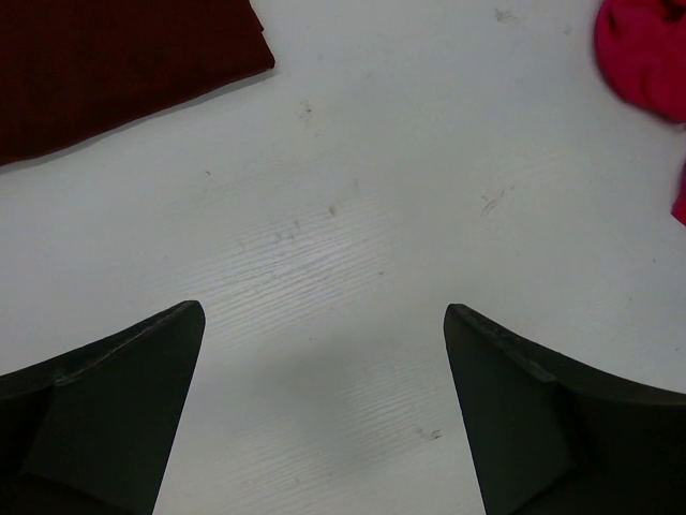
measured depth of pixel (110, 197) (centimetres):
32.0
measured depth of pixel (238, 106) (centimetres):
33.4
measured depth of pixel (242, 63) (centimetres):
31.8
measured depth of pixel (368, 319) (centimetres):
32.4
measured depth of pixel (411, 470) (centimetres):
31.5
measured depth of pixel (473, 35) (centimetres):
35.5
